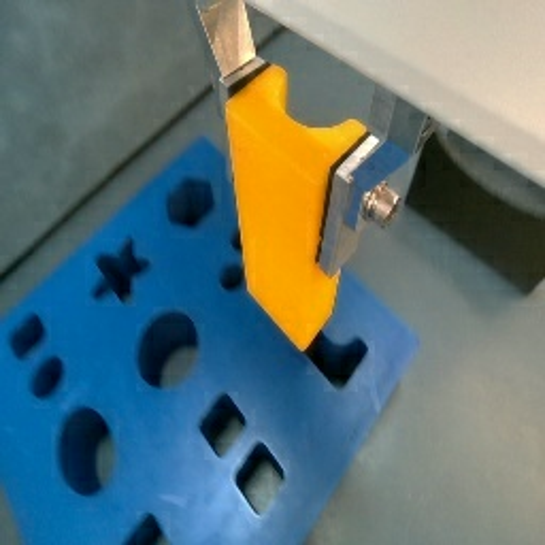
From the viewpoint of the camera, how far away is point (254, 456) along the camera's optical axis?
213mm

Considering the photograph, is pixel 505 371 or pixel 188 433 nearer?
pixel 188 433

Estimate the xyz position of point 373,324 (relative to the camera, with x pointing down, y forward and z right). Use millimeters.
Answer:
(25, 222, 72)

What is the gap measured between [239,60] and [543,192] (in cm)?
32.0

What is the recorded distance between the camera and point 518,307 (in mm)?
272

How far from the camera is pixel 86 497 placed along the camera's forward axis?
7.52 inches

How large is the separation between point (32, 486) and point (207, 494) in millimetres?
105

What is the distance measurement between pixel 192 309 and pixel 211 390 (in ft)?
0.154

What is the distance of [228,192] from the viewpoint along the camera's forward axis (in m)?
0.277

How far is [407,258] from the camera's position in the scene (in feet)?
0.975

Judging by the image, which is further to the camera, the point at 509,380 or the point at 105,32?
the point at 105,32

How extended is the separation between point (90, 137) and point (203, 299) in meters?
0.211

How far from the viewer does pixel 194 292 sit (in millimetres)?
241

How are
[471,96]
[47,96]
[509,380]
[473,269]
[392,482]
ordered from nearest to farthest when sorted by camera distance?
[471,96]
[392,482]
[509,380]
[473,269]
[47,96]

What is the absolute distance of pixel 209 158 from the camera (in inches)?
11.62

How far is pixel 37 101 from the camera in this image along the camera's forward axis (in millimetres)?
315

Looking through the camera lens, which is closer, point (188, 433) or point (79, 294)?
point (188, 433)

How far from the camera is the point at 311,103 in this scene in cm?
38.9

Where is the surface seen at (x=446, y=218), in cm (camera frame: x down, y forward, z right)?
(-3.8, 29.6, 16.1)

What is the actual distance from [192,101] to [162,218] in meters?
0.180

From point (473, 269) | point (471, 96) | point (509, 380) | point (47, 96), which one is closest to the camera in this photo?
point (471, 96)

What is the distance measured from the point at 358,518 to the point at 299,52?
0.399 metres

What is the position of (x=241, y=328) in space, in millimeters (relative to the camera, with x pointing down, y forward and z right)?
(28, 227, -17)
